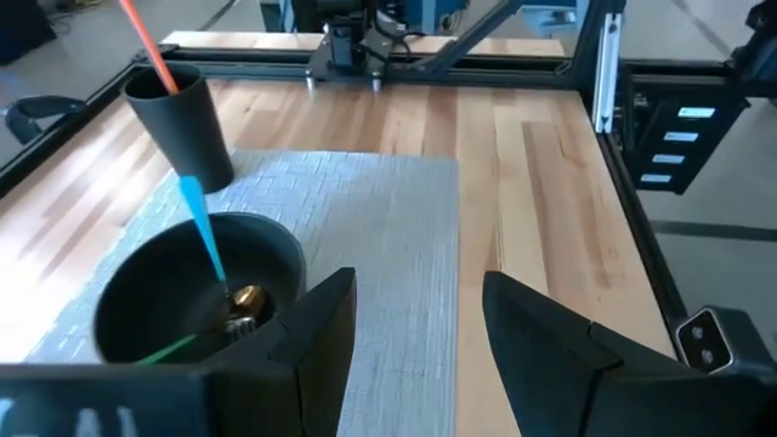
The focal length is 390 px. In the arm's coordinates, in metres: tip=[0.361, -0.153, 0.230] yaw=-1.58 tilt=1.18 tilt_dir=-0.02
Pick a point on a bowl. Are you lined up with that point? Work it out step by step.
Bowl: pixel (163, 299)
Where the gripper would land if it went straight down: below the image
Offset right in the image ≈ -0.199 m
Offset up in the image ≈ 0.131 m
Image right, in the arm's axes = (cos(yaw), sin(yaw)) = (cos(-1.58), sin(-1.58)) = (-0.009, -1.000)
Image up, in the arm's axes = (-sin(yaw), cos(yaw)) = (1.000, -0.009)
Move = offset right × image right + offset up × image up = -0.199 × (-0.009, -1.000) + 0.131 × (1.000, -0.009) = (0.133, 0.198) m
Goal = tip + move = (0.361, -0.153) + (0.133, 0.198) = (0.494, 0.045) m
Distance to move = √(0.133² + 0.198²) = 0.239 m
Lined up (within 0.02 m)? 0.239 ≥ 0.02, so no
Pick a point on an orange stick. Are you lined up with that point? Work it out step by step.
Orange stick: pixel (160, 67)
Where the gripper would land if it went straight down: below the image
Offset right in the image ≈ -0.248 m
Offset up in the image ≈ 0.336 m
Image right, in the arm's axes = (cos(yaw), sin(yaw)) = (cos(-1.58), sin(-1.58)) = (-0.009, -1.000)
Image up, in the arm's axes = (-sin(yaw), cos(yaw)) = (1.000, -0.009)
Move = offset right × image right + offset up × image up = -0.248 × (-0.009, -1.000) + 0.336 × (1.000, -0.009) = (0.338, 0.245) m
Goal = tip + move = (0.361, -0.153) + (0.338, 0.245) = (0.699, 0.092) m
Distance to move = √(0.338² + 0.245²) = 0.417 m
Lined up (within 0.02 m)? 0.417 ≥ 0.02, so no
